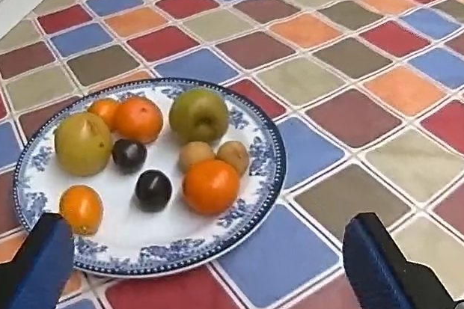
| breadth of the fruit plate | 21.5 cm. |
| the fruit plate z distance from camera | 30.6 cm. |
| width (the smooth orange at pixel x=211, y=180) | 4.0 cm. |
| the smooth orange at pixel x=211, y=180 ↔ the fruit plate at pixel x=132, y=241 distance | 6.9 cm. |
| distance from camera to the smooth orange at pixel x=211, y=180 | 31.4 cm. |
